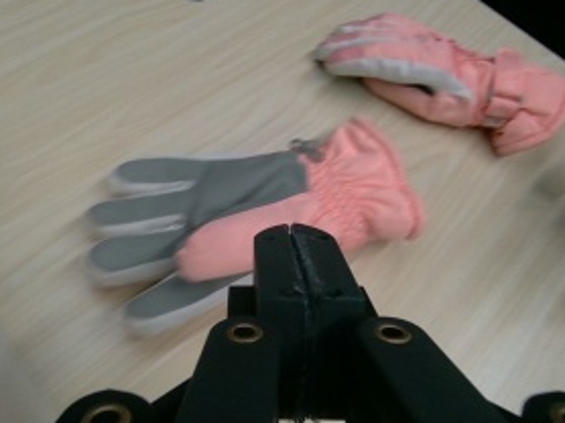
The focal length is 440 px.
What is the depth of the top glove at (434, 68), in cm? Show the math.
True size ≈ 19.2 cm
Edges: (343, 25), (558, 127)
Size in pixels = √((558 - 343)² + (127 - 25)²) = 238 px
Depth = focal length · true size / size in pixels = 440 · 19.2 / 238 = 35.5 cm
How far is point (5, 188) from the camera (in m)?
0.292
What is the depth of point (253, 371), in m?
0.062
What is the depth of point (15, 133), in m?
0.312
